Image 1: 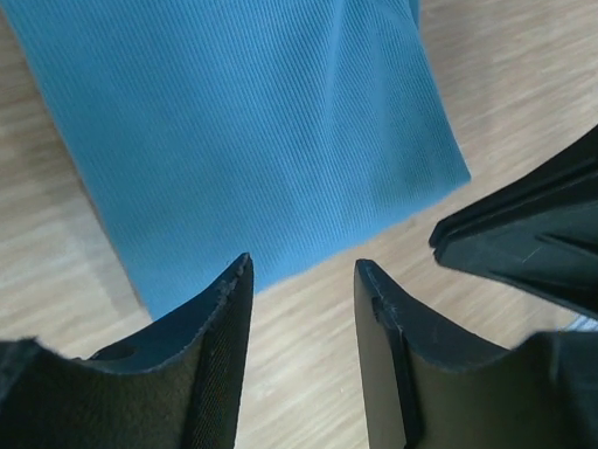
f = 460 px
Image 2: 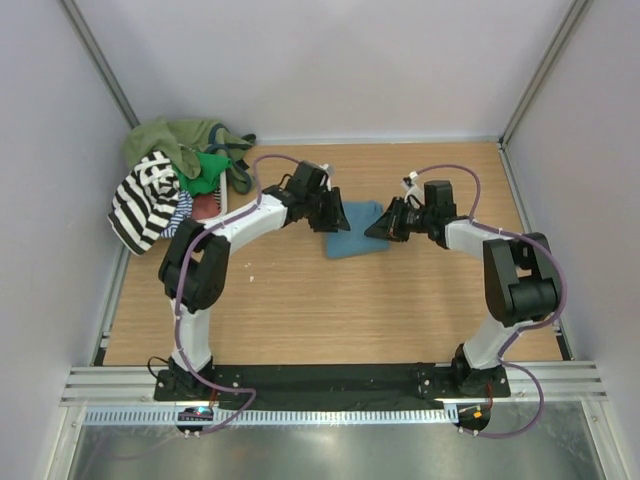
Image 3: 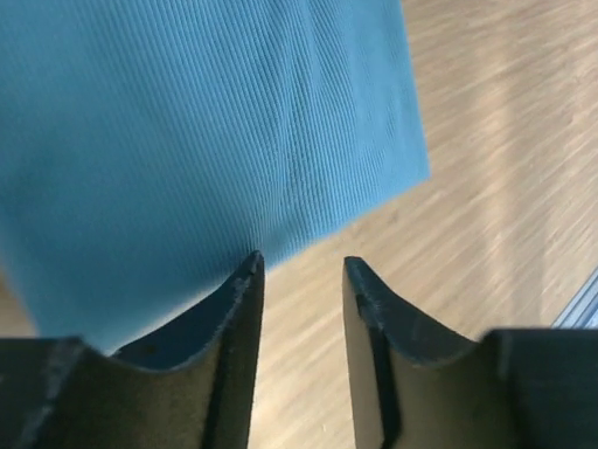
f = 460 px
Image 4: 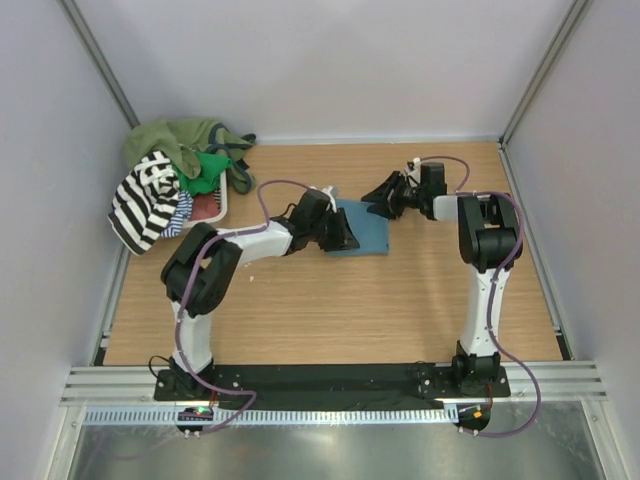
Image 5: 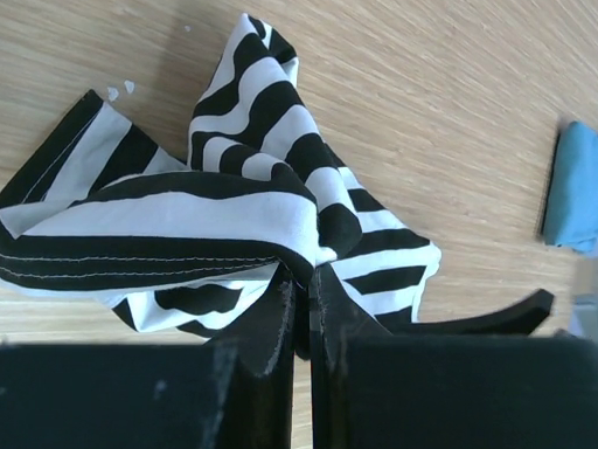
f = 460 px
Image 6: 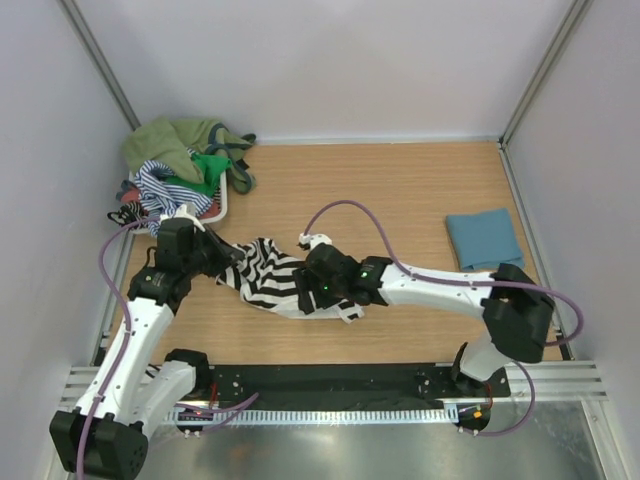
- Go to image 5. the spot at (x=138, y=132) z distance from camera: 0.27 m
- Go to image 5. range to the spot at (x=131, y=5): 0.25 m
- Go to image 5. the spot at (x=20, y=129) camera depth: 0.23 m
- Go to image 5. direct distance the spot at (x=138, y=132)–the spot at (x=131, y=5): 0.07 m
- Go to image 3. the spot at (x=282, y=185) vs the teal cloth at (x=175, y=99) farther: the spot at (x=282, y=185)
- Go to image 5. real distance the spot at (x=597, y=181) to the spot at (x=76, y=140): 0.65 m
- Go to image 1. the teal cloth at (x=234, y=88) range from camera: 0.17 m
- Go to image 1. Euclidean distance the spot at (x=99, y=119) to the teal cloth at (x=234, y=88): 0.05 m
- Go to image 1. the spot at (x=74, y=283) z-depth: 0.19 m
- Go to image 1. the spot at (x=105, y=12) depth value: 0.15 m
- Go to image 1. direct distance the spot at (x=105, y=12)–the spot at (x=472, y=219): 0.15 m
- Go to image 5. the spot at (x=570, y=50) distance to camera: 0.58 m
